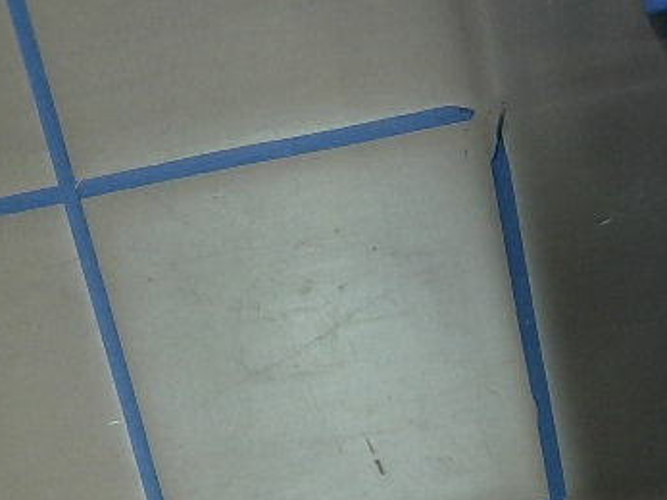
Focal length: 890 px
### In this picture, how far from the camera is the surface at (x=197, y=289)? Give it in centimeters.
Approx. 52.6cm.

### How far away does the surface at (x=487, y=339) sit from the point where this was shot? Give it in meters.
Approx. 0.504m.

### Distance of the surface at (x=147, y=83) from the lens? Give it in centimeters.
Approx. 51.0cm.

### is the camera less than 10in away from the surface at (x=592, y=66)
No.

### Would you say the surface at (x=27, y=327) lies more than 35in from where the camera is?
No.

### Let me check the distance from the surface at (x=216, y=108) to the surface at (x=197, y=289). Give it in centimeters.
Approx. 10.3cm.

